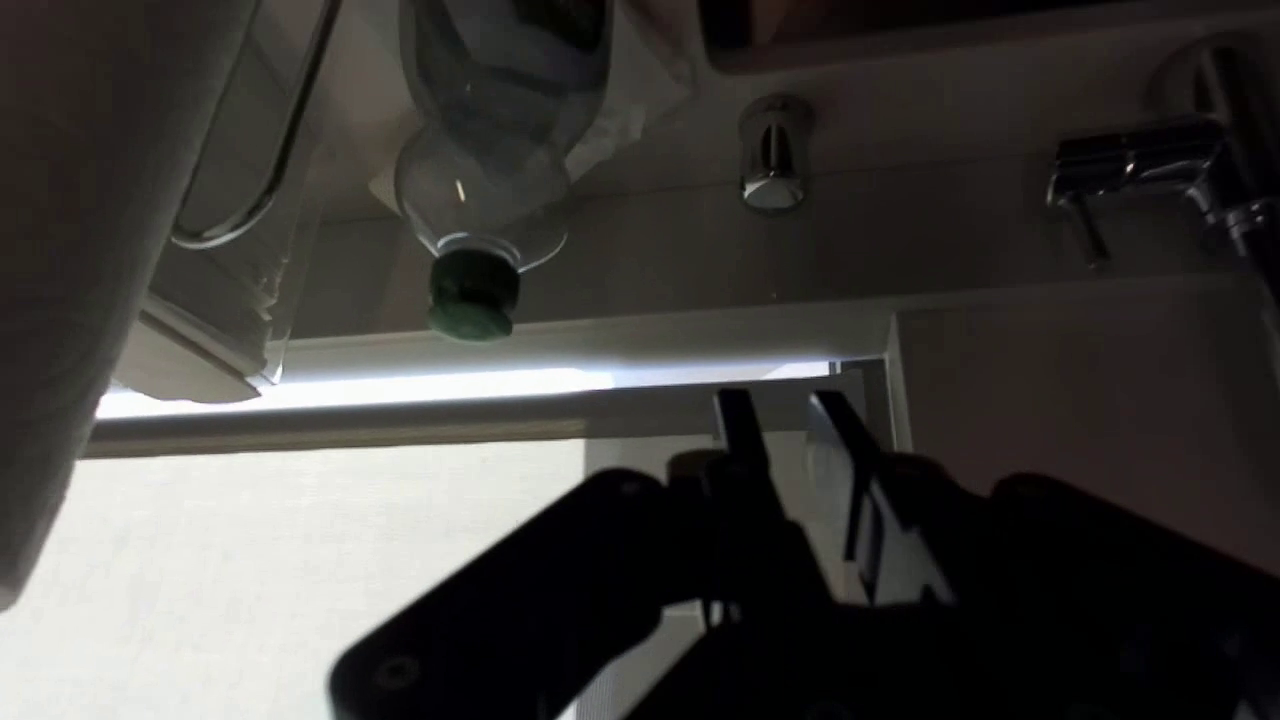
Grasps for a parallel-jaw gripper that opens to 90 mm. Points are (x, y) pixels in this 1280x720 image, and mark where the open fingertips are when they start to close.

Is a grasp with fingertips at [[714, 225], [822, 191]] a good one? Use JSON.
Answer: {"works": false, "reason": "misses"}

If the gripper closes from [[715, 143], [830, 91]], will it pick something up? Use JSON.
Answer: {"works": false, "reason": "slips"}

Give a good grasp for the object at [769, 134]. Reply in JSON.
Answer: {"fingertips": [[724, 162], [825, 149]]}

